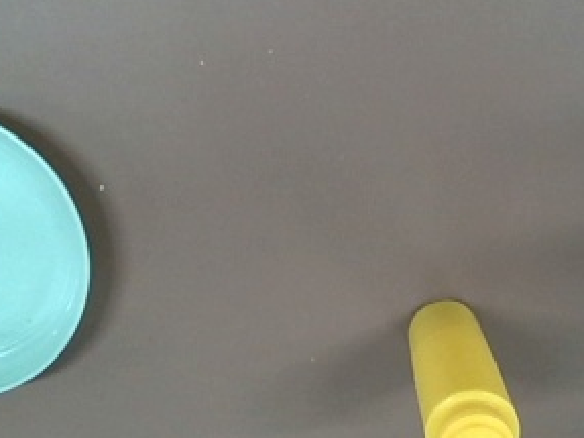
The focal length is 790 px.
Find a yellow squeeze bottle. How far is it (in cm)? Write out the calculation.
Pixel: (471, 420)
Opposite edges: (421, 405), (504, 387)
Apparent span = √((504 - 421)² + (405 - 387)²) = 85 px
Actual span ≈ 4.3 cm
Distance from the camera = focal length × actual span / apparent span = 790 × 4.3 / 85 = 40.0 cm
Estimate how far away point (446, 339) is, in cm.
44.9
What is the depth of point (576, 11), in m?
0.482
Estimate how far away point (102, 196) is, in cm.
51.7
